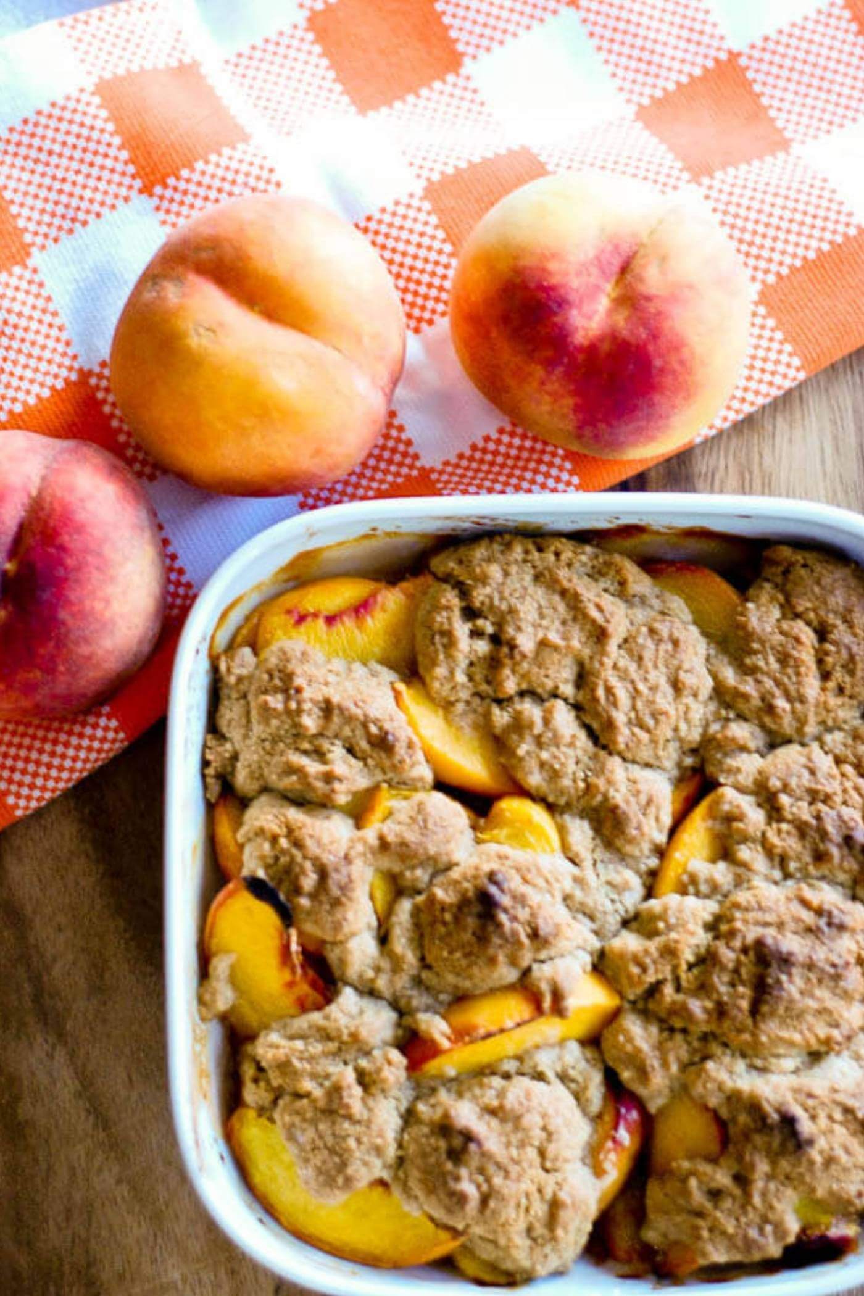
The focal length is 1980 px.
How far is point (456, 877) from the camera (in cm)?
47.7
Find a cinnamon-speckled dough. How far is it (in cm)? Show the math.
Pixel: (564, 652)
Edges: (429, 590), (703, 719)
Size in pixels = sqrt((703 - 429)^2 + (719 - 590)^2) = 303 px
Actual size ≈ 7.6 cm
Distance from the camera = focal length * actual size / size in pixels = 1980 * 7.6 / 303 = 49.7 cm
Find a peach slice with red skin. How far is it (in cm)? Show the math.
Pixel: (332, 1221)
Edges: (228, 1141), (430, 1260)
Size in pixels = sqrt((430 - 228)^2 + (1260 - 1141)^2) = 234 px
Actual size ≈ 5.7 cm
Distance from the camera = focal length * actual size / size in pixels = 1980 * 5.7 / 234 = 48.2 cm
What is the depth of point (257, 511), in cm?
53.9
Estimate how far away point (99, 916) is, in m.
0.54
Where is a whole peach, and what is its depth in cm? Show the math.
Pixel: (600, 315)
Edges: (463, 248), (735, 380)
Size in pixels = sqrt((735 - 463)^2 + (380 - 248)^2) = 302 px
Actual size ≈ 7.7 cm
Distance from the camera = focal length * actual size / size in pixels = 1980 * 7.7 / 302 = 50.5 cm
